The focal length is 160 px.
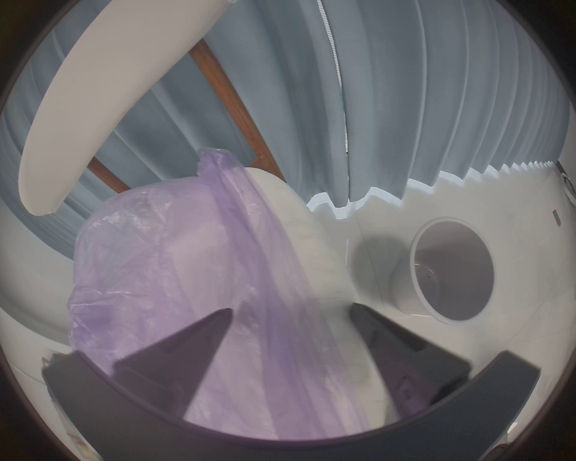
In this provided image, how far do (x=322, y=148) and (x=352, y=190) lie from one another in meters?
0.19

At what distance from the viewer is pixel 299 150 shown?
0.45m

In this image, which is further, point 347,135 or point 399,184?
point 399,184

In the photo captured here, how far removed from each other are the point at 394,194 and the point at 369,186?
0.359ft

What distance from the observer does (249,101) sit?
0.25 m

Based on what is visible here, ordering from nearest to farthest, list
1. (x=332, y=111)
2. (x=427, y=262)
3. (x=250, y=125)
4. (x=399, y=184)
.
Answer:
(x=250, y=125)
(x=332, y=111)
(x=427, y=262)
(x=399, y=184)

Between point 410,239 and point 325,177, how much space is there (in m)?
0.39

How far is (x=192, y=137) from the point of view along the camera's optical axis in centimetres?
36.7

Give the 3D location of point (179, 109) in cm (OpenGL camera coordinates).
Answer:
(-28.9, 32.3, -29.4)

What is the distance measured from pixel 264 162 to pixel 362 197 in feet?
1.52

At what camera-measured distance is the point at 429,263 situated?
1.236 feet

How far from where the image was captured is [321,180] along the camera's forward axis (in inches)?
23.38

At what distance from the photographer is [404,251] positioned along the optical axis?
1.504 feet

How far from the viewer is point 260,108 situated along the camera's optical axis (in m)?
0.27

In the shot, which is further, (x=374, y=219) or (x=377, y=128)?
(x=374, y=219)

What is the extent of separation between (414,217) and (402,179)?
0.16 metres

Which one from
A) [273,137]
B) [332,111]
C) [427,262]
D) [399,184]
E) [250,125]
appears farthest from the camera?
[399,184]

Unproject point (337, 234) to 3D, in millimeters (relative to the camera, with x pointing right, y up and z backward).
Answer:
(188, -16, -573)

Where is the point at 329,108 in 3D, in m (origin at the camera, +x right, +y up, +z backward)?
(0.091, 0.264, -0.275)

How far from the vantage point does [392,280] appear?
16.38 inches

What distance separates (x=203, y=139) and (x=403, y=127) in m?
0.57

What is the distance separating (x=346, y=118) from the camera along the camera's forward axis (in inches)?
12.10

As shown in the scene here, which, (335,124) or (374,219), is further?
(374,219)
